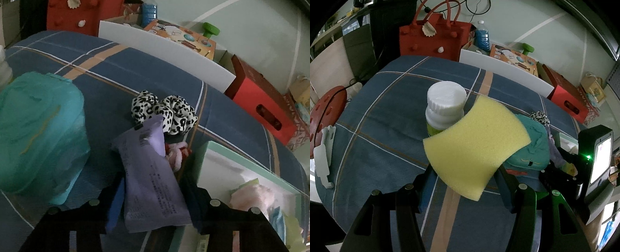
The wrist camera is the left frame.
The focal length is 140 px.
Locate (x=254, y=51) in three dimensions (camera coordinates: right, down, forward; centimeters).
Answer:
(44.5, -34.5, 45.8)

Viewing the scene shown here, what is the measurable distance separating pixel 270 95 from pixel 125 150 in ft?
1.680

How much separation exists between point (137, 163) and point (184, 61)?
306 millimetres

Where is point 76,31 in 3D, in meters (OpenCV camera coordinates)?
(-0.260, -0.330, 0.354)

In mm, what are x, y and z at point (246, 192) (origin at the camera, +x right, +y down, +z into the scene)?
(100, 69, 119)

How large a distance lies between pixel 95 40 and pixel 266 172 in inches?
17.75

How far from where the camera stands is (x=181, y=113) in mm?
187

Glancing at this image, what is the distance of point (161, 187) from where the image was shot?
0.322 feet

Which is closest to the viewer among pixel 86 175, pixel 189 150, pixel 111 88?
pixel 86 175

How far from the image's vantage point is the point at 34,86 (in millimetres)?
67

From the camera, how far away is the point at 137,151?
114 mm

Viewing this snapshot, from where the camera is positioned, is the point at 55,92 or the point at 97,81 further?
the point at 97,81

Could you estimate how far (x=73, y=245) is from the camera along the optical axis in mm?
78

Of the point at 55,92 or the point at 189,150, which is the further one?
the point at 189,150

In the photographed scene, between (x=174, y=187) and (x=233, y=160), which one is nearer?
(x=174, y=187)

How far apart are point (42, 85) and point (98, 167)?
0.317 ft

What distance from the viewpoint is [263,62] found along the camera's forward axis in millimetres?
470

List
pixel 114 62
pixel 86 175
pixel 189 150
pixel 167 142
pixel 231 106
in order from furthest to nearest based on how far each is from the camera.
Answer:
pixel 231 106 → pixel 114 62 → pixel 167 142 → pixel 189 150 → pixel 86 175

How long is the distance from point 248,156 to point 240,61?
0.432m

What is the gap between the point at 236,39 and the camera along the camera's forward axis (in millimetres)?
468

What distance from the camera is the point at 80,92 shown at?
80mm

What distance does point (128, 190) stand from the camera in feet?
0.332

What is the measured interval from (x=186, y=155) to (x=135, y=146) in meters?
0.061
